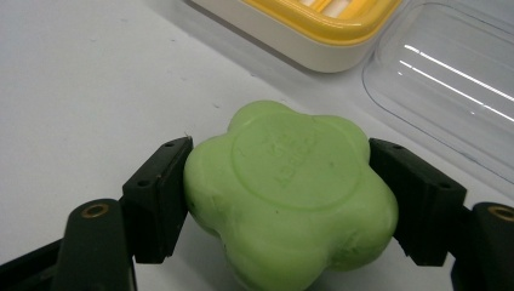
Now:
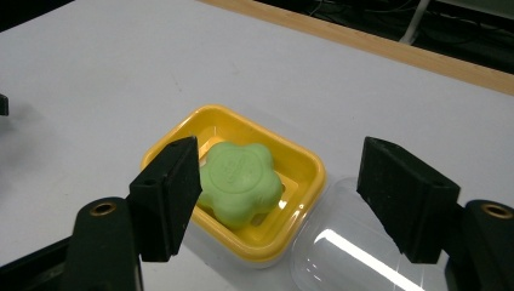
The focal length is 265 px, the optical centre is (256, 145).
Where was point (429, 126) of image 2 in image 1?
out of view
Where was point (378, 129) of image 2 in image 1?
out of view
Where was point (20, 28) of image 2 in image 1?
out of view
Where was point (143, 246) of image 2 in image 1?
on the gripper
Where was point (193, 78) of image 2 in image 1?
out of view
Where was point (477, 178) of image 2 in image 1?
out of view
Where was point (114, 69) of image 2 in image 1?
out of view
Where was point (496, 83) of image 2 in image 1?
out of view
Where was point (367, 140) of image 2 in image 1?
on the gripper
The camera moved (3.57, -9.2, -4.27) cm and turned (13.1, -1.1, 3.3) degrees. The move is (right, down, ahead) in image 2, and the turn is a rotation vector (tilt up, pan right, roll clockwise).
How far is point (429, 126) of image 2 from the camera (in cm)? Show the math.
In image 1: out of view, so can't triangulate
Estimated depth ~ 26.2 cm
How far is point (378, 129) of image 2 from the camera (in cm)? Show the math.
In image 1: out of view, so can't triangulate
Estimated depth ~ 26.3 cm
